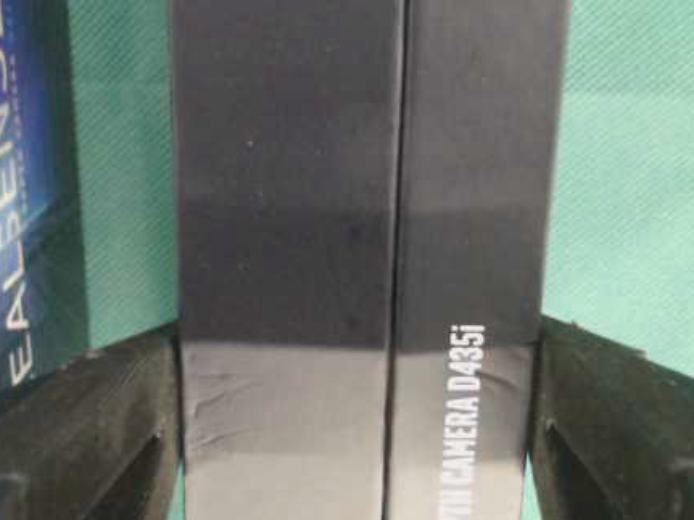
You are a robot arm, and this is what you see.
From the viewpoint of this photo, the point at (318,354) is 0.14 metres away.
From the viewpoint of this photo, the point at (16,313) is 0.20 metres away.
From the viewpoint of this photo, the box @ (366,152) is 0.14 metres away.
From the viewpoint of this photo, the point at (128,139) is 0.24 metres away.
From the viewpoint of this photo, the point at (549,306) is 0.24 metres away.
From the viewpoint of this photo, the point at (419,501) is 0.15 metres away.
